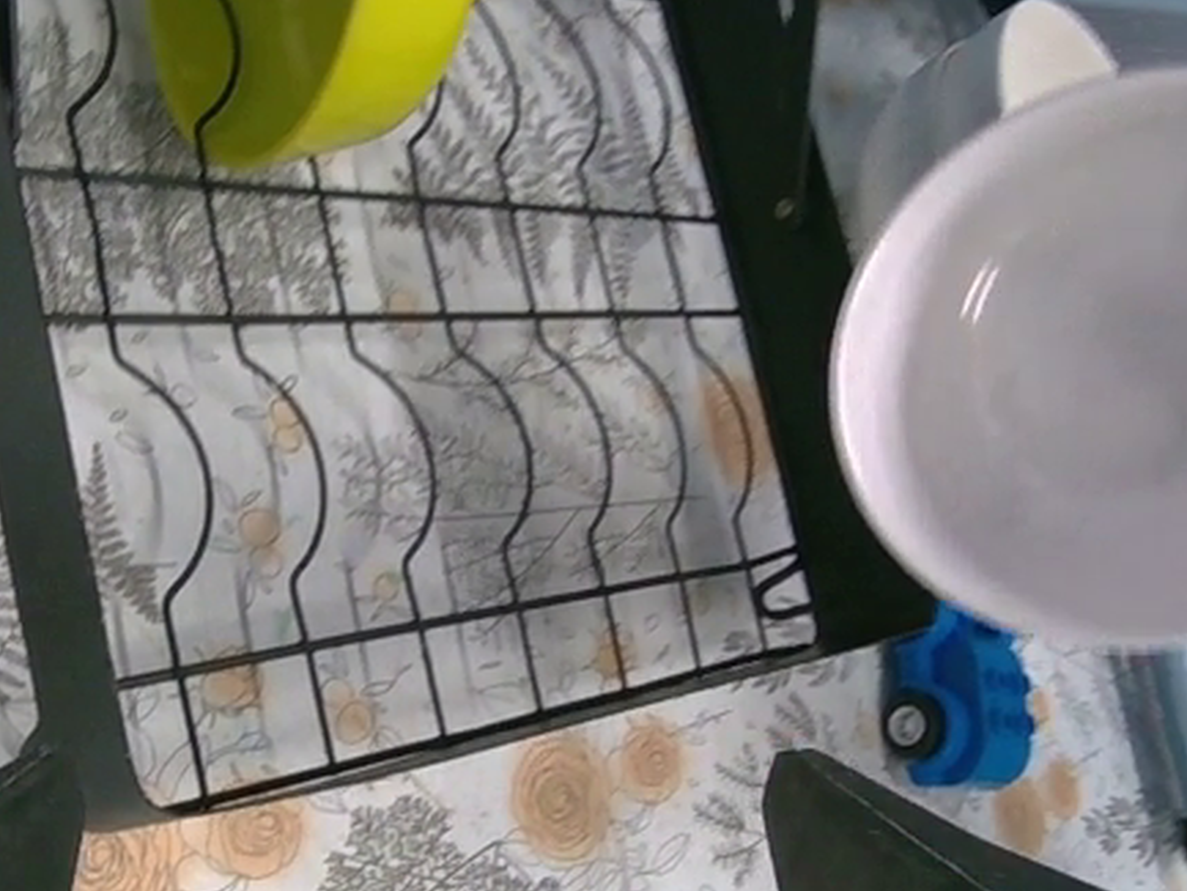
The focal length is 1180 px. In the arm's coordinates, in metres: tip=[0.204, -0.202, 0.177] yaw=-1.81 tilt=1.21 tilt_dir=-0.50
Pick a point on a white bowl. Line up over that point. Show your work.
White bowl: at (1171, 283)
Where the gripper would land: (144, 814)
Offset right in the image ≈ 0.165 m
Offset up in the image ≈ 0.109 m
Image right, in the arm's axes = (cos(yaw), sin(yaw)) = (cos(-1.81), sin(-1.81)) = (-0.237, -0.972)
Image up, in the arm's axes = (-sin(yaw), cos(yaw)) = (0.972, -0.237)
Move = offset right × image right + offset up × image up = 0.165 × (-0.237, -0.972) + 0.109 × (0.972, -0.237) = (0.067, -0.186) m
Target = tip + move = (0.204, -0.202) + (0.067, -0.186) = (0.271, -0.388) m
Distance to move = √(0.067² + (-0.186)²) = 0.198 m
Lined up before the move (within 0.02 m)? 0.198 ≥ 0.02, so no
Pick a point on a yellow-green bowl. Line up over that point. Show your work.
Yellow-green bowl: at (349, 9)
Where the gripper would land: (144, 814)
Offset right in the image ≈ 0.021 m
Offset up in the image ≈ 0.172 m
Image right, in the arm's axes = (cos(yaw), sin(yaw)) = (cos(-1.81), sin(-1.81)) = (-0.237, -0.972)
Image up, in the arm's axes = (-sin(yaw), cos(yaw)) = (0.972, -0.237)
Move = offset right × image right + offset up × image up = 0.021 × (-0.237, -0.972) + 0.172 × (0.972, -0.237) = (0.162, -0.061) m
Target = tip + move = (0.204, -0.202) + (0.162, -0.061) = (0.366, -0.263) m
Distance to move = √(0.162² + (-0.061)²) = 0.173 m
Lined up before the move (within 0.02 m)? 0.173 ≥ 0.02, so no
